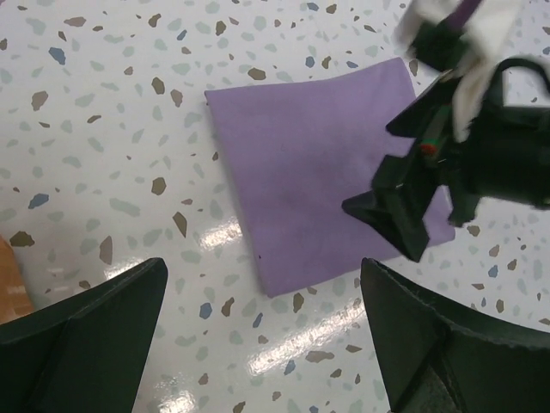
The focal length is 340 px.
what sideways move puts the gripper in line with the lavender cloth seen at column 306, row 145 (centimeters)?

4.0 centimeters to the right

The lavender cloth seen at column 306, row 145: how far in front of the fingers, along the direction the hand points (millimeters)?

around 234 millimeters

